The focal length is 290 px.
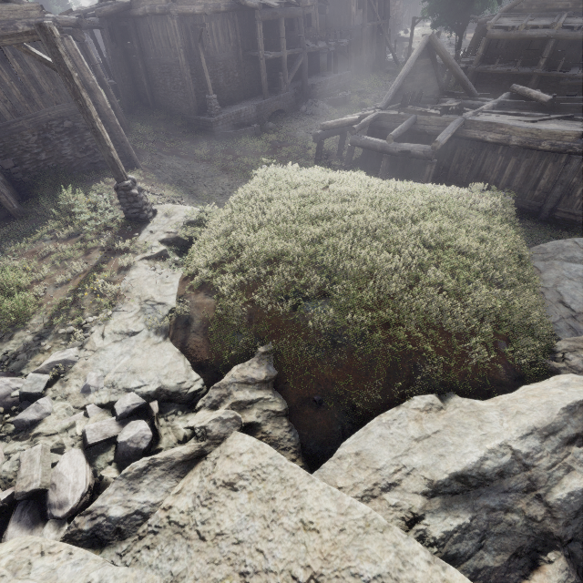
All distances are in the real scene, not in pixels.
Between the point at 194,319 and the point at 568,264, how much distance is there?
11736 mm

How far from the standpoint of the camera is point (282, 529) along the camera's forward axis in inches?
150

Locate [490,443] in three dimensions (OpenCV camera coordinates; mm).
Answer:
(2862, 2181, 4191)

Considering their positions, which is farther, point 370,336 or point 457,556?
point 370,336

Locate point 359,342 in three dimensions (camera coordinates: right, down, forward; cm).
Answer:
(131, 97, 561)

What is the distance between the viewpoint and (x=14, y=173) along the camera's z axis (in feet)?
37.6

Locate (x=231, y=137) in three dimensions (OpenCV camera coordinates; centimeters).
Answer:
(-410, -1060, 2002)

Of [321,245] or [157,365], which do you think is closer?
[157,365]

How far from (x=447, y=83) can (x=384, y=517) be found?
35872 millimetres

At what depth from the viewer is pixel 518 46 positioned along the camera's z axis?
78.7 ft

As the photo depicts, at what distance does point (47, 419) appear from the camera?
193 inches

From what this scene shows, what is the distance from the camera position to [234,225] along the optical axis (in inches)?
307

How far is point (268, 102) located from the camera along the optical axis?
2194cm

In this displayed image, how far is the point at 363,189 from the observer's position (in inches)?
320

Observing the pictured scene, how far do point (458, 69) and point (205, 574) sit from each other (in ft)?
80.2

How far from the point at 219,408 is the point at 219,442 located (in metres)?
0.64

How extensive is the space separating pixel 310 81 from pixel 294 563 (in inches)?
1228

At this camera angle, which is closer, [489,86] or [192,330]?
[192,330]

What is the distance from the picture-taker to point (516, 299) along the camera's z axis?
5.95 metres

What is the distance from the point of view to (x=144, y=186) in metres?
12.6

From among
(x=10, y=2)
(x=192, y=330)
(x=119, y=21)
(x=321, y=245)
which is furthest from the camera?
(x=119, y=21)

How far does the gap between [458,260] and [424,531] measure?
512 cm

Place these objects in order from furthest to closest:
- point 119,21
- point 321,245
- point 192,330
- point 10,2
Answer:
point 119,21
point 10,2
point 321,245
point 192,330
